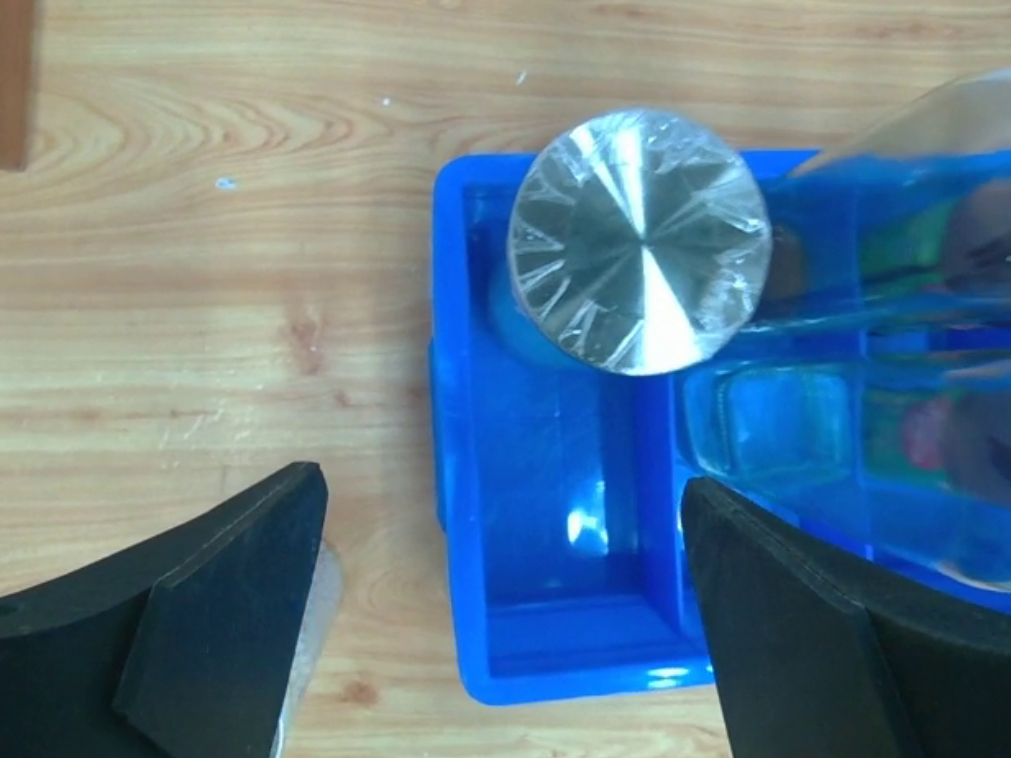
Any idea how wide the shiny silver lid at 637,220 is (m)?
Approx. 0.068 m
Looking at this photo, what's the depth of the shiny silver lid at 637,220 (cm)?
Approx. 18.1 cm
